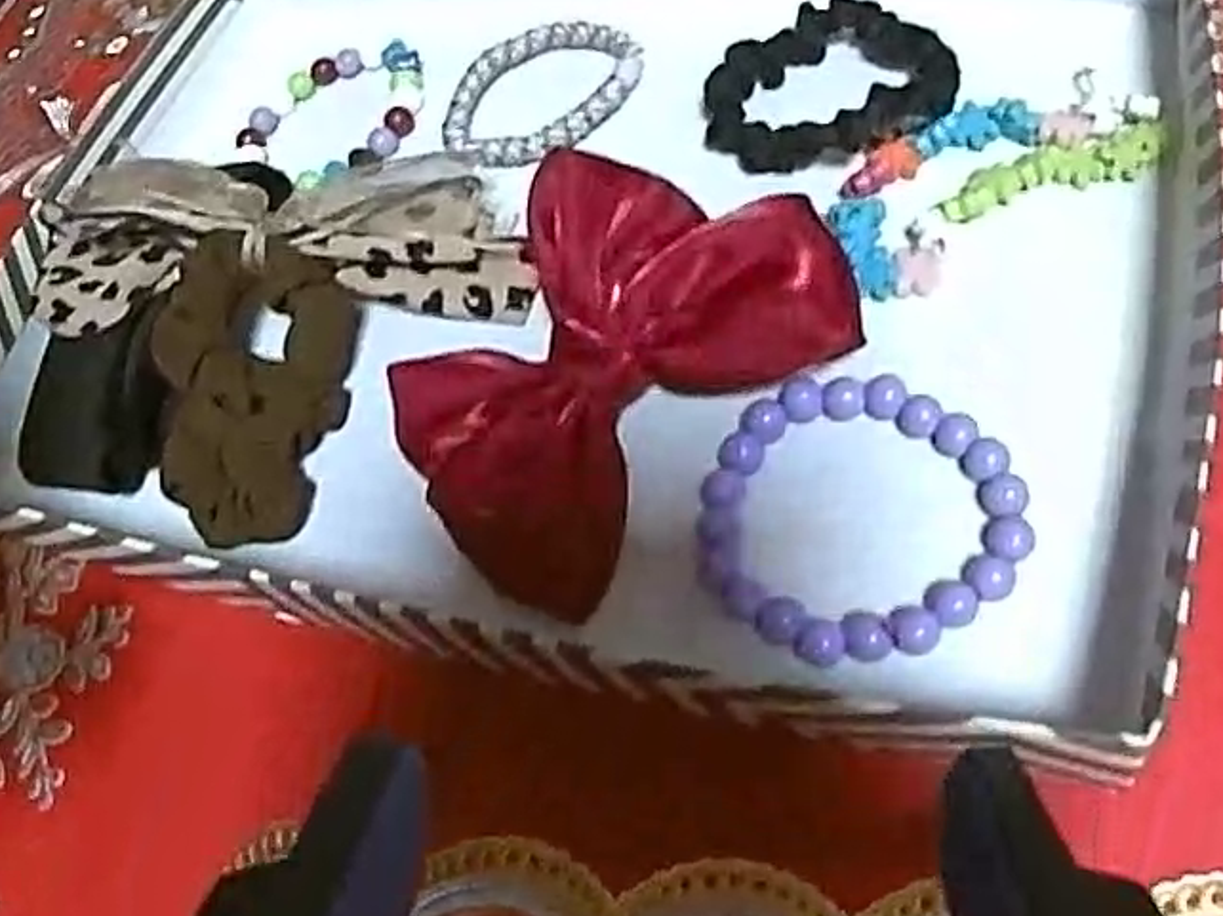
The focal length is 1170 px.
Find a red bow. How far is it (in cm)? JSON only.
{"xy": [663, 294], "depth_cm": 26.0}
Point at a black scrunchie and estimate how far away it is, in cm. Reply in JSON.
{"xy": [896, 44], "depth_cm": 29.7}
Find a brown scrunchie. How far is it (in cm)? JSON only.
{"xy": [240, 431], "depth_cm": 26.9}
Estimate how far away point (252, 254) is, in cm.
28.8
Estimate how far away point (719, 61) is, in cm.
32.5
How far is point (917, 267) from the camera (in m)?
0.270
